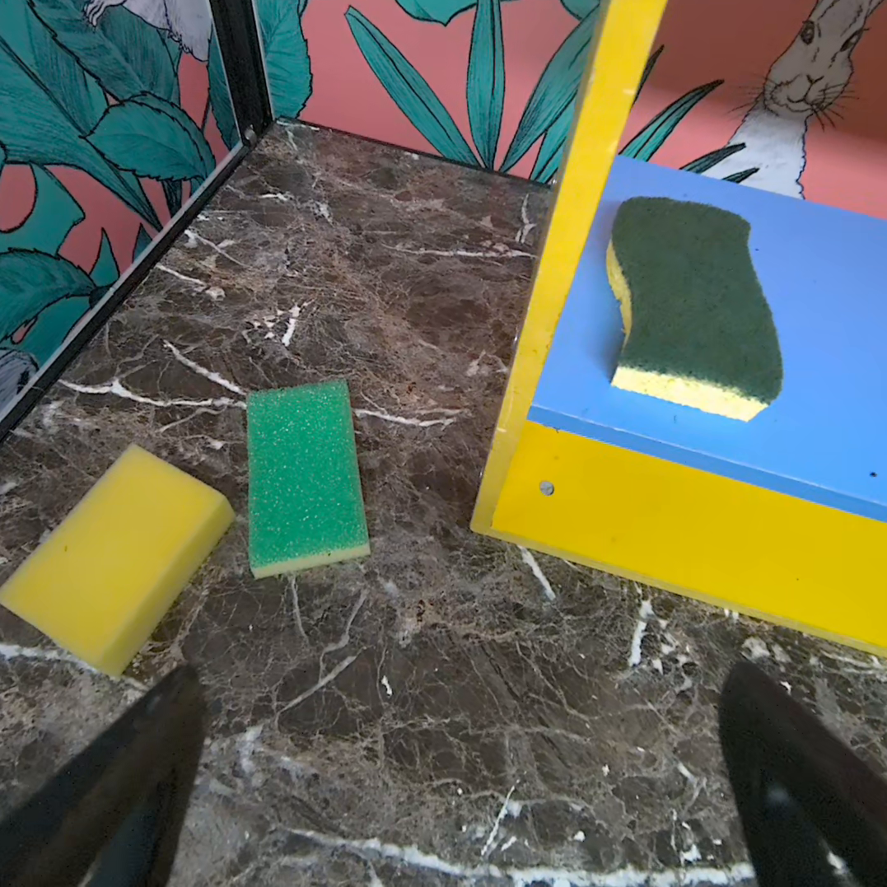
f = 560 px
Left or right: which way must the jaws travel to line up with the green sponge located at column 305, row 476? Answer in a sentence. For alignment with the green sponge located at column 305, row 476, the direction of travel is left.
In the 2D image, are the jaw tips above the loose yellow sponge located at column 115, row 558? No.
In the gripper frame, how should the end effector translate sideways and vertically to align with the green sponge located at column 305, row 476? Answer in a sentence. In gripper coordinates, pointing the fingers straight at the green sponge located at column 305, row 476 calls for a shift of 9.2 cm left and 12.3 cm down.
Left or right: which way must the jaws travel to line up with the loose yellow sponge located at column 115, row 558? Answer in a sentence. For alignment with the loose yellow sponge located at column 115, row 558, the direction of travel is left.
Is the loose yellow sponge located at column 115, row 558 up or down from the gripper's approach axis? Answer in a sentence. For pointing at the loose yellow sponge located at column 115, row 558, the required vertical shift in gripper coordinates is down.
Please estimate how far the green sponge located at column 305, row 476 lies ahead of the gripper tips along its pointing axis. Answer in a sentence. Measured along the approach axis, the fingertips are short of the green sponge located at column 305, row 476 by 22.7 cm.
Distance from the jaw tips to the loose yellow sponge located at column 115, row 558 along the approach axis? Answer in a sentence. The gripper's remaining advance to be level with the loose yellow sponge located at column 115, row 558 is 17.1 cm.
